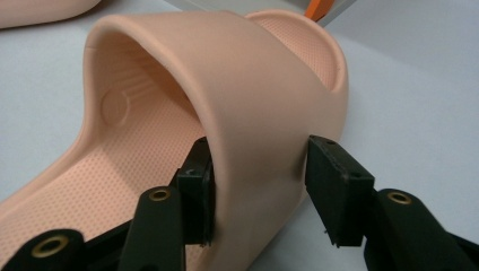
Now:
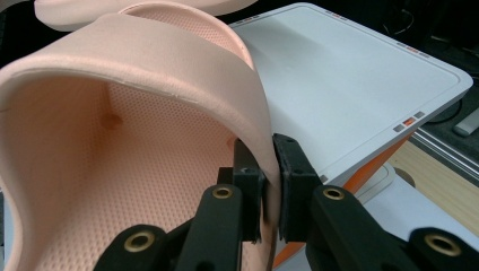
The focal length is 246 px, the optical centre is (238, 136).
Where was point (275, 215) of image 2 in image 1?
moved
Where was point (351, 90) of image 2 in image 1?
out of view
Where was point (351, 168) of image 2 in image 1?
out of view
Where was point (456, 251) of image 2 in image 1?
on the gripper
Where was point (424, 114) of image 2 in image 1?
out of view
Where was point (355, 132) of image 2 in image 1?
out of view
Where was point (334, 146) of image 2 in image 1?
out of view
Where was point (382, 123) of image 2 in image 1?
out of view
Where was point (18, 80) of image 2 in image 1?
moved
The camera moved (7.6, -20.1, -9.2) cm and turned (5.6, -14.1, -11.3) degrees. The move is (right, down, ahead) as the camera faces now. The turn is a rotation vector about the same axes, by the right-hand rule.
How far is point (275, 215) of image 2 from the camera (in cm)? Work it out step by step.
Same point in image 1: it moved, so can't triangulate
Depth ≈ 8.5 cm
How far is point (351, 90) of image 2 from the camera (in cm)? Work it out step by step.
Same point in image 1: out of view, so can't triangulate
Depth ≈ 22.6 cm
